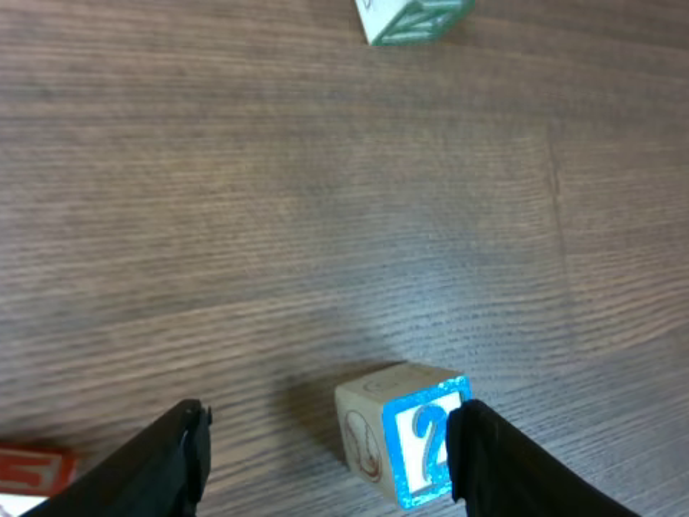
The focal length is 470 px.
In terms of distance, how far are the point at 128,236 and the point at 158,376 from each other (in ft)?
0.129

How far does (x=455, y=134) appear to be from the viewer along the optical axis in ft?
0.581

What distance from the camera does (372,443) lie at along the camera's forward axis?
12.8 centimetres

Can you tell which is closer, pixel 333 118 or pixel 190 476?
pixel 190 476

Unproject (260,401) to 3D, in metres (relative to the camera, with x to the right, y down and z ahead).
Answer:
(-0.025, 0.042, 0.137)

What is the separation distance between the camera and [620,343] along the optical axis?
205 millimetres

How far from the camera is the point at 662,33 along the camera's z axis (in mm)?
240

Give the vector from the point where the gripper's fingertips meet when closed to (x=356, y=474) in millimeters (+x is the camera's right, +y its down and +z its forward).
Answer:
(6, 32, 46)

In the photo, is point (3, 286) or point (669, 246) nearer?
point (3, 286)

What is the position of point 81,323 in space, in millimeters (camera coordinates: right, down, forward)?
(-69, 17, 120)

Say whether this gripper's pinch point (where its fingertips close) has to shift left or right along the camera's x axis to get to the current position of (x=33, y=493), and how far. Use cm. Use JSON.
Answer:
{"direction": "left", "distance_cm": 5.8}

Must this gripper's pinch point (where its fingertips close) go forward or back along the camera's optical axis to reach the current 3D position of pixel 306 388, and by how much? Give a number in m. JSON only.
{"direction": "forward", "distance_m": 0.049}

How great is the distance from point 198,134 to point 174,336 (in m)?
0.059

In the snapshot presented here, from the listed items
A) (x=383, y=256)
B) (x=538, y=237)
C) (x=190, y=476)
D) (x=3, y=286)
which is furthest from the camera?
(x=538, y=237)

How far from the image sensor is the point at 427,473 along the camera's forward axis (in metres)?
0.124

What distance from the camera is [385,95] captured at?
0.166 meters

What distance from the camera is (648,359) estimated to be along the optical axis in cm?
21.1

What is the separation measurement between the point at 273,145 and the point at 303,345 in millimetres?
63

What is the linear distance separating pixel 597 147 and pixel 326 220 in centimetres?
13.9

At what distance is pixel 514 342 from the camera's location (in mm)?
180

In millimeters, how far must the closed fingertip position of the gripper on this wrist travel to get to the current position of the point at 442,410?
45

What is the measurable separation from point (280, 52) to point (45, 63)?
0.067m

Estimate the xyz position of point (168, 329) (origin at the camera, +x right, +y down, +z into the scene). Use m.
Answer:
(-0.049, 0.020, 0.129)

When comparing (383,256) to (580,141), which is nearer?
(383,256)

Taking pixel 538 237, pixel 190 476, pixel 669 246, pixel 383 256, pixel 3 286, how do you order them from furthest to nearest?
pixel 669 246, pixel 538 237, pixel 383 256, pixel 3 286, pixel 190 476

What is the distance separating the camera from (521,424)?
178 mm

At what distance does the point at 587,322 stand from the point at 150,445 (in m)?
0.183
